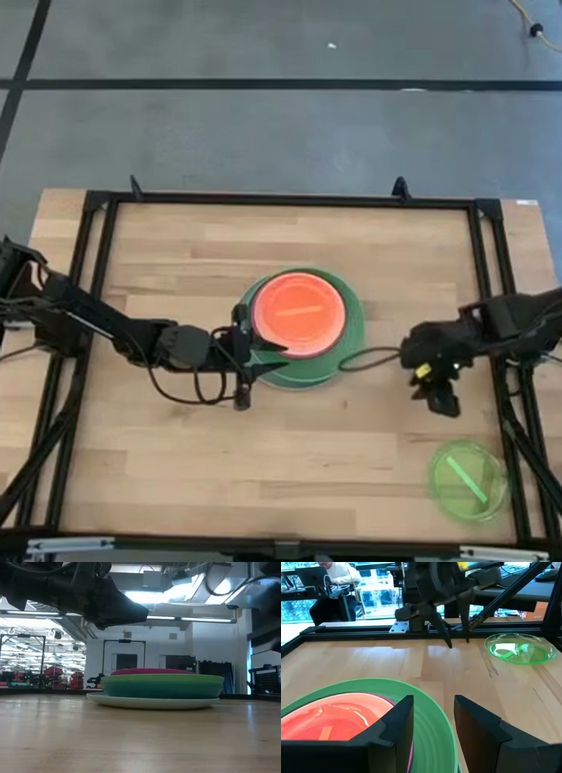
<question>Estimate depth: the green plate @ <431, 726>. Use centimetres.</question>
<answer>24.5 centimetres</answer>
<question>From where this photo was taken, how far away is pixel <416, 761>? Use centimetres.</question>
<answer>22.1 centimetres</answer>
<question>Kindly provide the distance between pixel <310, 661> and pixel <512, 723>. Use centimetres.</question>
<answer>47.7 centimetres</answer>
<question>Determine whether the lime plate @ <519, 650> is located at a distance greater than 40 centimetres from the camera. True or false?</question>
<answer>true</answer>
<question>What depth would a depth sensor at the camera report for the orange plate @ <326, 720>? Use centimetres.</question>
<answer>22.4 centimetres</answer>
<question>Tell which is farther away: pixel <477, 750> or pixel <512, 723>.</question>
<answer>pixel <512, 723></answer>
